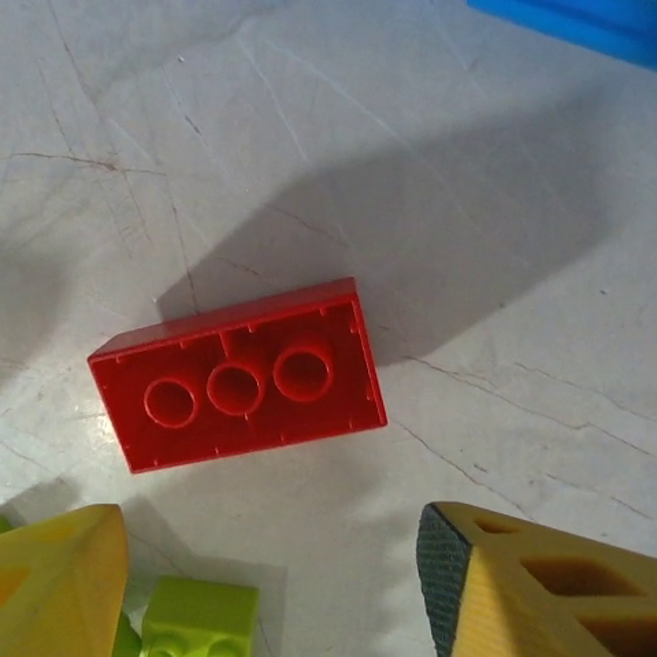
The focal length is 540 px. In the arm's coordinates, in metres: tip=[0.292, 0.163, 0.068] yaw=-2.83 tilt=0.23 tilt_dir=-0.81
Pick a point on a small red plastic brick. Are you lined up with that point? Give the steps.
Small red plastic brick: at (268, 372)
Going straight down, the gripper lands at: (286, 444)
Gap right in the picture ≈ -0.004 m
Gap up in the picture ≈ 0.016 m
Picture right, in the arm's axes = (cos(yaw), sin(yaw)) = (cos(-2.83), sin(-2.83)) = (-0.952, -0.307)
Picture up, in the arm's axes = (-sin(yaw), cos(yaw)) = (0.307, -0.952)
Move = gap right · picture right + gap up · picture up = -0.004 · (-0.952, -0.307) + 0.016 · (0.307, -0.952) = (0.009, -0.014) m
New position = tip + move = (0.292, 0.163) + (0.009, -0.014) = (0.301, 0.149) m
Distance to move = √(0.009² + (-0.014)²) = 0.017 m
Lined up (within 0.02 m)? 0.017 < 0.02, so yes
